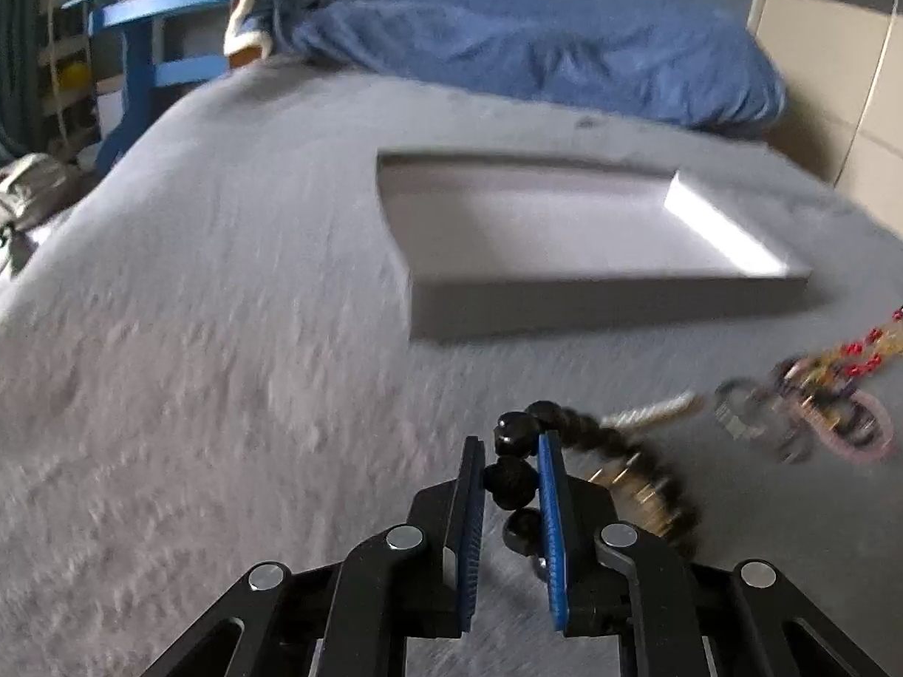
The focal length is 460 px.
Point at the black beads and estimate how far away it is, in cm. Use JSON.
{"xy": [514, 479], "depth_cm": 11.7}
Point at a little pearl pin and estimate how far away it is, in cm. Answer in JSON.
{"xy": [651, 409], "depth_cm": 19.9}
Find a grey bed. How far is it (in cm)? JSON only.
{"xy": [167, 368], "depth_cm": 16.4}
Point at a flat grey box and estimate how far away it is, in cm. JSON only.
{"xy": [588, 301], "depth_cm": 22.3}
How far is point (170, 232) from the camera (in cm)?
24.1
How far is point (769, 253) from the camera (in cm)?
32.4
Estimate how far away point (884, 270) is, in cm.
47.6
